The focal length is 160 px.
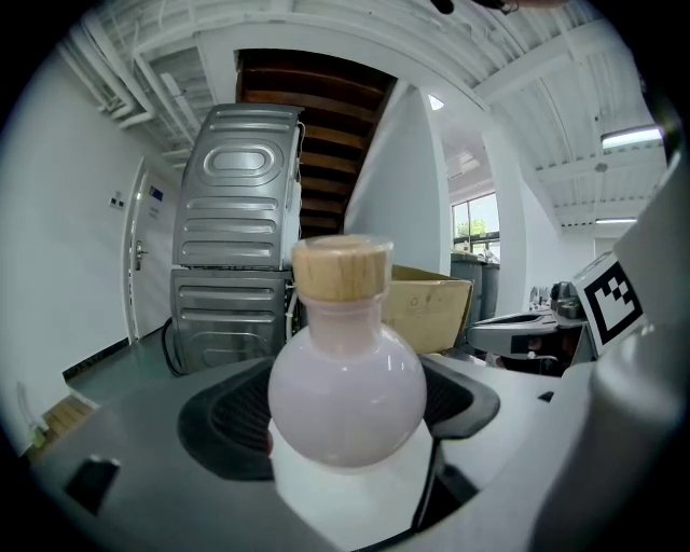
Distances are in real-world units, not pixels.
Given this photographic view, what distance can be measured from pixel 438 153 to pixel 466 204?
5.37 metres

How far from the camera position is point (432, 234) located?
0.86 m

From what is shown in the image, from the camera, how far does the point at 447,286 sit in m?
0.53

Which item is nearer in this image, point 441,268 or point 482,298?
point 441,268

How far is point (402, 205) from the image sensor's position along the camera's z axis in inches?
43.89

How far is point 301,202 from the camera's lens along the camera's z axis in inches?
73.12

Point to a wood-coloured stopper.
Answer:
(341, 267)

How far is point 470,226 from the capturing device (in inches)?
184.65

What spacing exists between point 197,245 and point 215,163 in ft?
1.16

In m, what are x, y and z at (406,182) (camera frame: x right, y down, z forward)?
(0.453, -0.694, 1.053)

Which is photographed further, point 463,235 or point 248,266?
point 463,235

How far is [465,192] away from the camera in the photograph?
424.3 centimetres

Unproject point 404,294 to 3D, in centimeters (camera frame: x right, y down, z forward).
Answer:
(18.1, 5.4, 47.4)

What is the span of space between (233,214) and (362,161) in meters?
1.48

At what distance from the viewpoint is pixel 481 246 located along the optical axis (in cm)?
442.6

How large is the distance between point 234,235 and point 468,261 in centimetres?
139.5

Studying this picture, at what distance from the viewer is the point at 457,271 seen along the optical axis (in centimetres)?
98.0

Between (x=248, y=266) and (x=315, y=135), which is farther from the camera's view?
(x=315, y=135)
